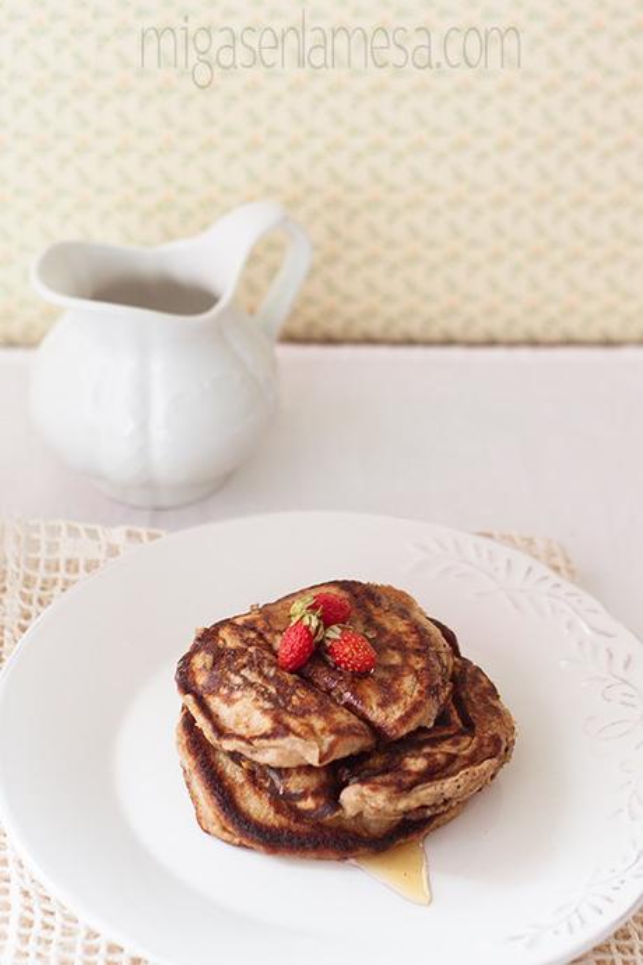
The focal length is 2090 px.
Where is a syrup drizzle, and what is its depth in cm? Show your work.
Position in the image: (401, 870)
Edges: (366, 855), (429, 888)
Apparent span = √((429 − 366)² + (888 − 855)²) = 71 px
True span ≈ 2.3 cm
Distance = focal length × true span ÷ apparent span = 2090 × 2.3 ÷ 71 = 67.7 cm
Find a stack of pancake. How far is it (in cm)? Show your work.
Position in the image: (336, 732)
Edges: (179, 740), (512, 720)
Apparent span = √((512 − 179)² + (740 − 720)²) = 334 px
True span ≈ 10.8 cm
Distance = focal length × true span ÷ apparent span = 2090 × 10.8 ÷ 334 = 67.6 cm
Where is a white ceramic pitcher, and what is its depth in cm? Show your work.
Position in the image: (162, 355)
Edges: (90, 476), (260, 202)
Apparent span = √((260 − 90)² + (476 − 202)²) = 322 px
True span ≈ 13.3 cm
Distance = focal length × true span ÷ apparent span = 2090 × 13.3 ÷ 322 = 86.3 cm
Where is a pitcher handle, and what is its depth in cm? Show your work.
Position in the image: (291, 262)
Edges: (255, 203), (276, 336)
Apparent span = √((276 − 255)² + (336 − 203)²) = 135 px
True span ≈ 5.8 cm
Distance = focal length × true span ÷ apparent span = 2090 × 5.8 ÷ 135 = 89.8 cm
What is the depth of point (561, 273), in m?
1.02
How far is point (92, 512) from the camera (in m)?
0.89
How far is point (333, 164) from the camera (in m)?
0.97
